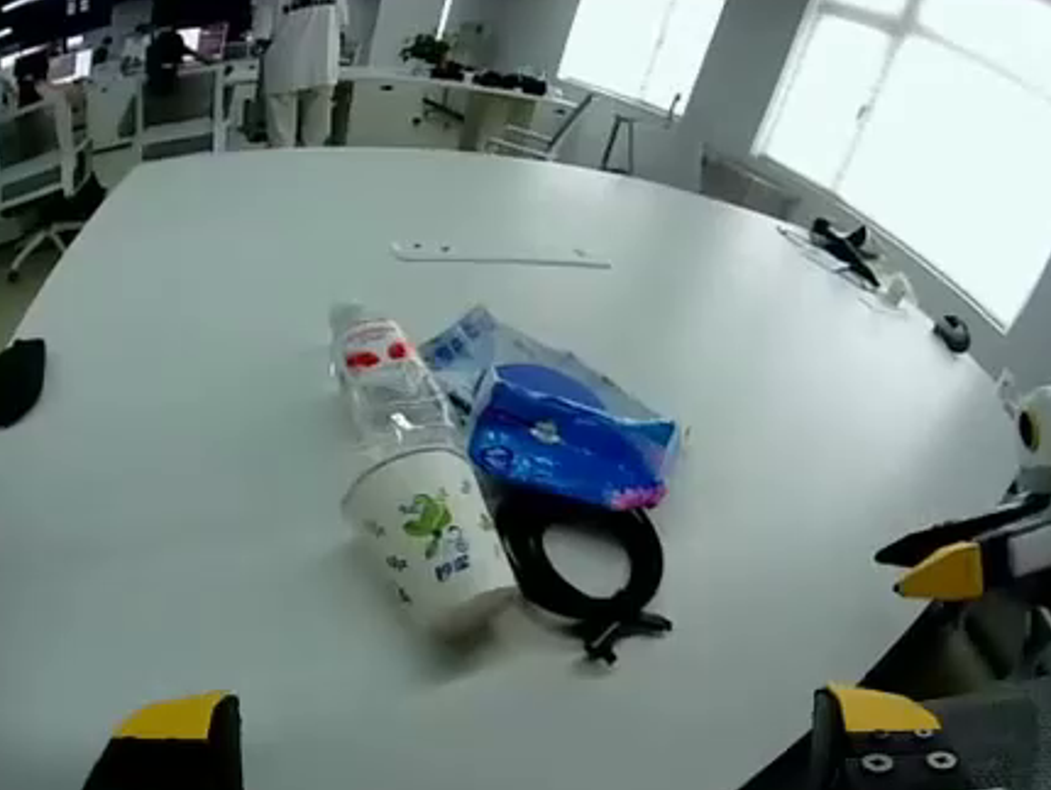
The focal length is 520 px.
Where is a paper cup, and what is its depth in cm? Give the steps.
Location: (419, 512)
Endpoints: (390, 460), (480, 620)
Size in pixels = sqrt((480 - 390)**2 + (620 - 460)**2) = 184 px
True size ~ 8.7 cm
Depth = focal length * true size / size in pixels = 520 * 8.7 / 184 = 24.6 cm
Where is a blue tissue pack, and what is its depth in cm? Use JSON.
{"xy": [553, 426], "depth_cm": 34.2}
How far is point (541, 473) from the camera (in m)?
0.31
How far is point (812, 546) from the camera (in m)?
0.38
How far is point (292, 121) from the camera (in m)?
2.03
